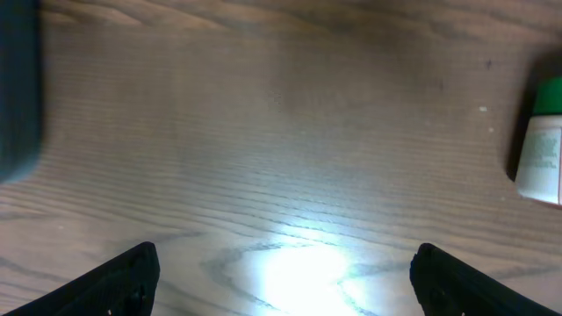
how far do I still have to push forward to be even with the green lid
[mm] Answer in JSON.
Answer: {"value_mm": 124}
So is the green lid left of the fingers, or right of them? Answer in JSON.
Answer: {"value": "right"}
